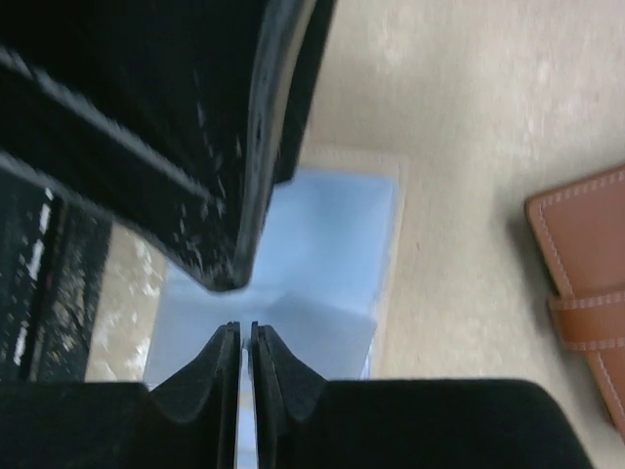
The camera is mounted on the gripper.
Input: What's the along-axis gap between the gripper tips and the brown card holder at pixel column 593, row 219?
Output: Looking down the gripper's axis, the fingertips are behind the brown card holder by 0.03 metres.
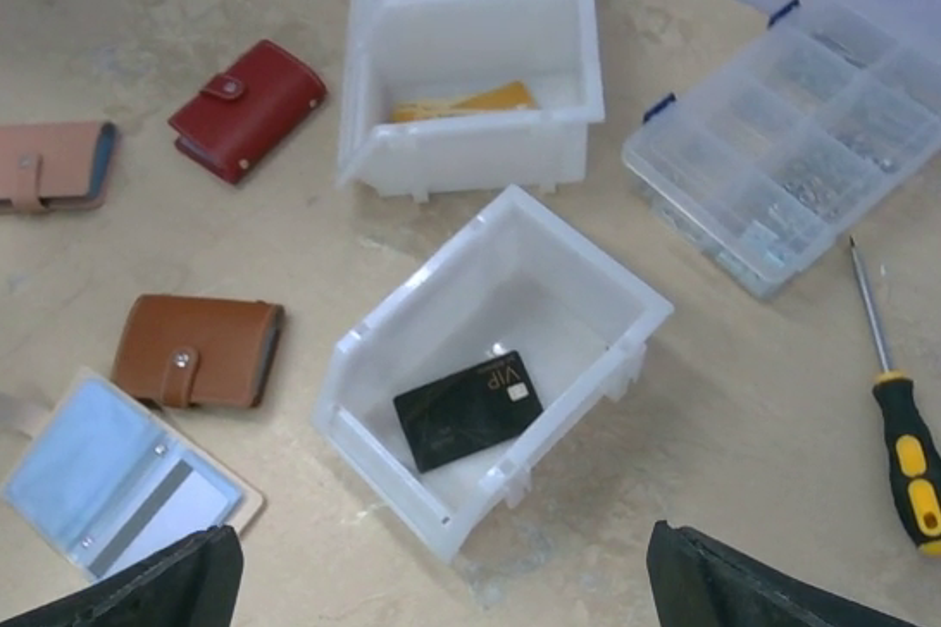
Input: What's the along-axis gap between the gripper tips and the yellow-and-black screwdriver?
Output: Looking down the gripper's axis, the fingertips are behind the yellow-and-black screwdriver by 0.14 metres.
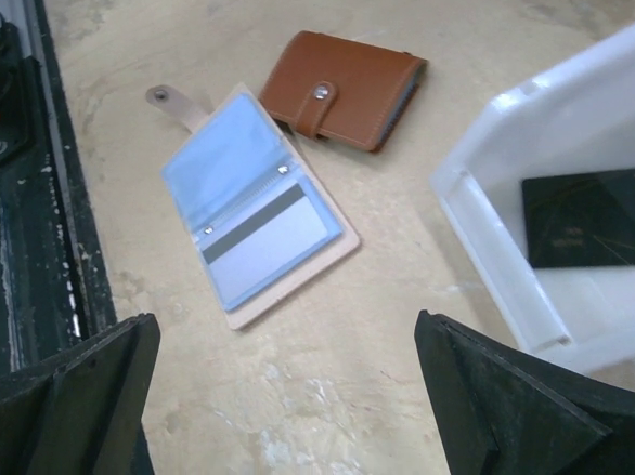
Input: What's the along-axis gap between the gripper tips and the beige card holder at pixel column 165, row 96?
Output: Looking down the gripper's axis, the fingertips are behind the beige card holder by 0.25 metres.
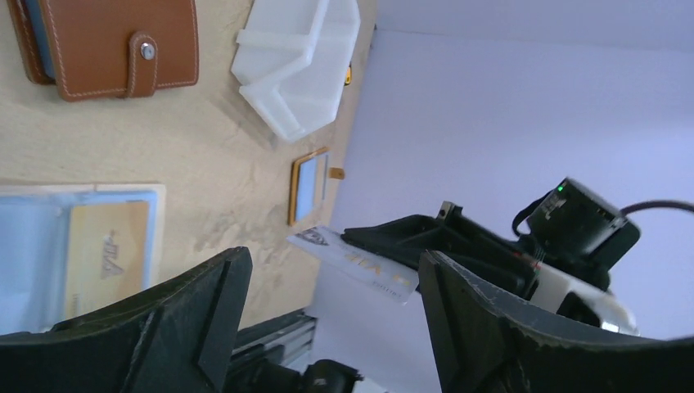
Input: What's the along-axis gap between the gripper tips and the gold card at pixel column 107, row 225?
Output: Looking down the gripper's axis, the fingertips are behind the gold card at pixel column 107, row 225 by 0.06 metres.
